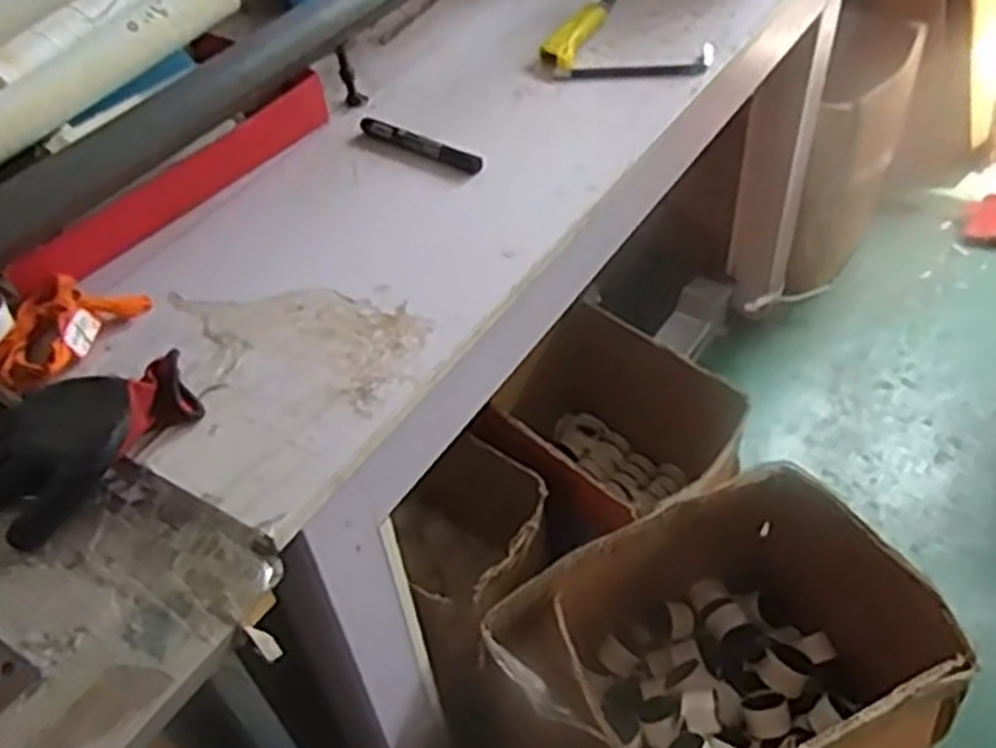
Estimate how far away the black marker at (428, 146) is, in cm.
85.3
